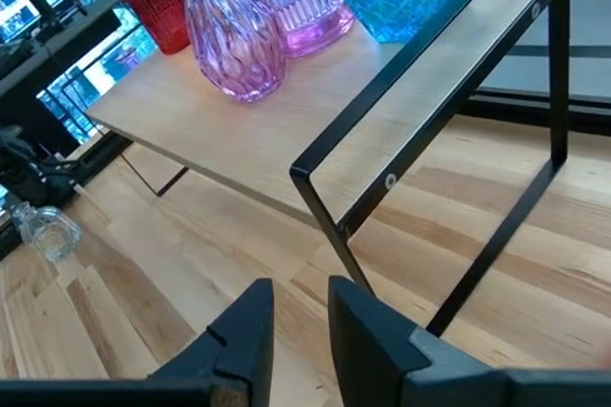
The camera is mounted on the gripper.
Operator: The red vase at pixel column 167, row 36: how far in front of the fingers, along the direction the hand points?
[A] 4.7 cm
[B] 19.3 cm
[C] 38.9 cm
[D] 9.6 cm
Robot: C
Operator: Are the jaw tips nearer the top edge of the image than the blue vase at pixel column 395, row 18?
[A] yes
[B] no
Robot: B
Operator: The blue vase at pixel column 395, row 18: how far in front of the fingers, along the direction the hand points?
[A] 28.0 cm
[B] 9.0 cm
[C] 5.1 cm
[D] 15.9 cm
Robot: D
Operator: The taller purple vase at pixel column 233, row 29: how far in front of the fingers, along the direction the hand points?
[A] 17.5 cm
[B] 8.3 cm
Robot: A
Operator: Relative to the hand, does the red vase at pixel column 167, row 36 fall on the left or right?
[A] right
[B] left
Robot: B
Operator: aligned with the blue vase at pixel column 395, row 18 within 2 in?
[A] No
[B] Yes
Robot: A
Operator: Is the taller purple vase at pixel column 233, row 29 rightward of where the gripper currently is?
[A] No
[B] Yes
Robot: A
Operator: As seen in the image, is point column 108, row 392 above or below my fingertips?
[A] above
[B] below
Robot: B
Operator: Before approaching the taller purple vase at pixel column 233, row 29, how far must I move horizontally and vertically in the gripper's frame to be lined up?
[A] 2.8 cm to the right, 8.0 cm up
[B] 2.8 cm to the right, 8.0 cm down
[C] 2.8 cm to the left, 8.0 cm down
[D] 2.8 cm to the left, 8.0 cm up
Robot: D
